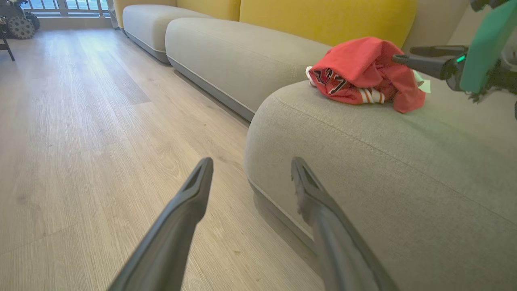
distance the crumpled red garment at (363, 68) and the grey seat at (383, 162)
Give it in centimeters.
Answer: 15.0 cm.
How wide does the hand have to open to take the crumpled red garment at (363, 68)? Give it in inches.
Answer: 4.2 in.
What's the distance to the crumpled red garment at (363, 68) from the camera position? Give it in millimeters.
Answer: 312 mm.
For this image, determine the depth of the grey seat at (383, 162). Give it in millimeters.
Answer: 274 mm.
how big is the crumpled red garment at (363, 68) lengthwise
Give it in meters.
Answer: 0.159 m.
